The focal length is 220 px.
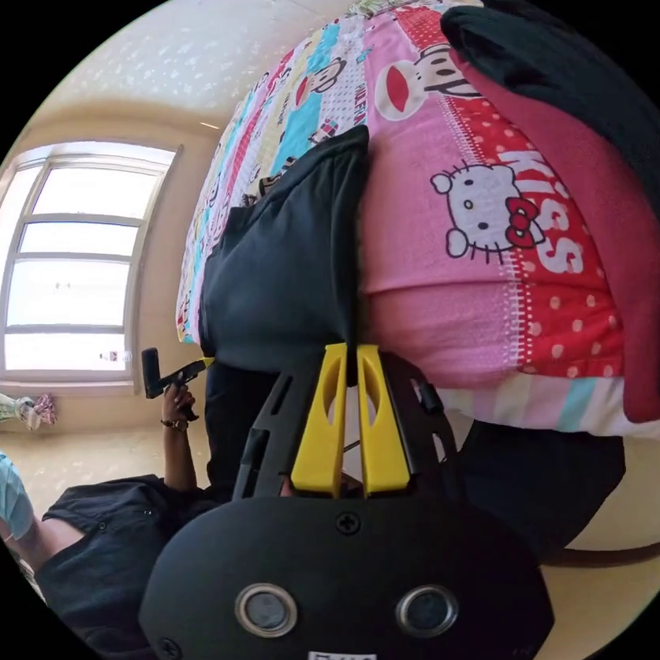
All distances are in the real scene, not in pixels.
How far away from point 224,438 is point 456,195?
1.833 ft

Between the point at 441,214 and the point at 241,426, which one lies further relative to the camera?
the point at 241,426

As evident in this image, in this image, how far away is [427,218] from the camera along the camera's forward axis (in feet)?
0.466

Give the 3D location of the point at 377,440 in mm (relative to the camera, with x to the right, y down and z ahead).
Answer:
(15, 36, 66)

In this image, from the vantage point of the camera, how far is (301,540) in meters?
0.036

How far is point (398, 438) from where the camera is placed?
0.066m

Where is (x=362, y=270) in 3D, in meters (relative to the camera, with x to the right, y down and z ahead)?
(0.026, -0.049, 0.178)

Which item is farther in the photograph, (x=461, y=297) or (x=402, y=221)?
(x=402, y=221)

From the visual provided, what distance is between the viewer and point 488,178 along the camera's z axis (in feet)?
0.367

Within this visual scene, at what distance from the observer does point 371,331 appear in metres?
0.173

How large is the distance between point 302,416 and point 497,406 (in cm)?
13.7

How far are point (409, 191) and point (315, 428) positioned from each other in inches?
7.23

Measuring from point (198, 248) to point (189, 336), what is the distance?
363mm

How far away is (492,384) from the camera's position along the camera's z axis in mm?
116

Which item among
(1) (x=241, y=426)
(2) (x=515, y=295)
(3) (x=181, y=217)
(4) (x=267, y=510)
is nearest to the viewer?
(4) (x=267, y=510)

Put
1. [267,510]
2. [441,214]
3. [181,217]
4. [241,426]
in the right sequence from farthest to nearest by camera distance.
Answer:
[181,217] > [241,426] > [441,214] > [267,510]

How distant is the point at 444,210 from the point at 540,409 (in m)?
0.153

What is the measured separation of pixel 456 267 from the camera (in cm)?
12.6

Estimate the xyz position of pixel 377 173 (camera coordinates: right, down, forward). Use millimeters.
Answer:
(42, -153, 182)

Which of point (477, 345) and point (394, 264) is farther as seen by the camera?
point (394, 264)

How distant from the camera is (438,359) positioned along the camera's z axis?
0.138m

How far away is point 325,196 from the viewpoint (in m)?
0.191
